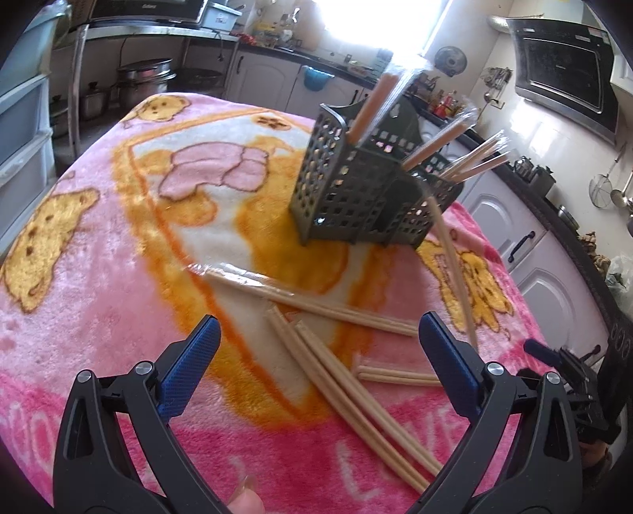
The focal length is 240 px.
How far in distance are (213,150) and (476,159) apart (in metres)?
0.35

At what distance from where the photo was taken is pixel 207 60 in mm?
1099

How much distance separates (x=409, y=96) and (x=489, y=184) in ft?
3.81

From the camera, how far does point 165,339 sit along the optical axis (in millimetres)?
132

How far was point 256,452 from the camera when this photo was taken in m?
0.10

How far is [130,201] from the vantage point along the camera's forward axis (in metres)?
0.20

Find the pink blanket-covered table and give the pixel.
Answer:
[99,316]

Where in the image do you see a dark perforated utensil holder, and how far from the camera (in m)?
(355,187), 0.213 m

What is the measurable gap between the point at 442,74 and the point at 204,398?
2.39 m

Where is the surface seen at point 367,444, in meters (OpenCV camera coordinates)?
(0.035, 0.131, 0.125)

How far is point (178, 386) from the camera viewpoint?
2.63 inches

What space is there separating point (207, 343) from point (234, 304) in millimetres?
76

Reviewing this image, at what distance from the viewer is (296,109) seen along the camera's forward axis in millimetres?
1372

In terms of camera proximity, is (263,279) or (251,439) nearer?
(251,439)

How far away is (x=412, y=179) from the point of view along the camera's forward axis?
221 mm

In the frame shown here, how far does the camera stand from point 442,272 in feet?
0.99

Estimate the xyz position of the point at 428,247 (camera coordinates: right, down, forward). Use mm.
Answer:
(166, -7, 333)

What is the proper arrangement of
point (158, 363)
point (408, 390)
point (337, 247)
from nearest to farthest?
point (158, 363) → point (408, 390) → point (337, 247)

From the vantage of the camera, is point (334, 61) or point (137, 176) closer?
point (137, 176)
